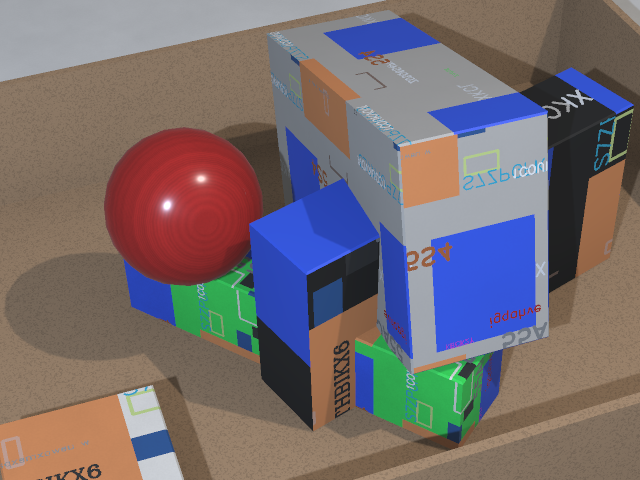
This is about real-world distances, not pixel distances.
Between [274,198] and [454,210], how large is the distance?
20.5 cm

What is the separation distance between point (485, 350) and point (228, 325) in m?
0.12

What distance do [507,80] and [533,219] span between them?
0.26 m

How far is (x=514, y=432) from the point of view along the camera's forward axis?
18.28 inches

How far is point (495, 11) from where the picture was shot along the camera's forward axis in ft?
2.36

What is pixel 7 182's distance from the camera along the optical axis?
0.68 meters

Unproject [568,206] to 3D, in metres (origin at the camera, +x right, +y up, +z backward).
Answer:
(0.113, 0.015, -0.592)

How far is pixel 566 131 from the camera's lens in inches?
22.27

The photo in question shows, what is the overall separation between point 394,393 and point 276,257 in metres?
0.08

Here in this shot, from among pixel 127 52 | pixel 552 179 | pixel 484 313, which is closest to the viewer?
pixel 484 313

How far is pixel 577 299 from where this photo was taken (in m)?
0.62

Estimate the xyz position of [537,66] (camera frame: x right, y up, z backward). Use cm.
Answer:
(12.7, 10.1, -75.4)

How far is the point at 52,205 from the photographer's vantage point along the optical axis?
0.68 meters

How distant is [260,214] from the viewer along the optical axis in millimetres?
551

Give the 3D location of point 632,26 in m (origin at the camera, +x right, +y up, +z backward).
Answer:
(0.161, 0.110, -0.668)

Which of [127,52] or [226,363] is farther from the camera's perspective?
[127,52]

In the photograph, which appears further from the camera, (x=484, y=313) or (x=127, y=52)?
(x=127, y=52)

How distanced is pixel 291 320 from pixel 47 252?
17.9 centimetres

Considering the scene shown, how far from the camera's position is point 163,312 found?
61.0 cm

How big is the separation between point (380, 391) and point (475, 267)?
80mm

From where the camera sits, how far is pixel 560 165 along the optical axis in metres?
0.57

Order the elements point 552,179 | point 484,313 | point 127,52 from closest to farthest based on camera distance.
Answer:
point 484,313, point 552,179, point 127,52

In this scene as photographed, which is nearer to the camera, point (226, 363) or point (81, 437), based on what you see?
point (81, 437)
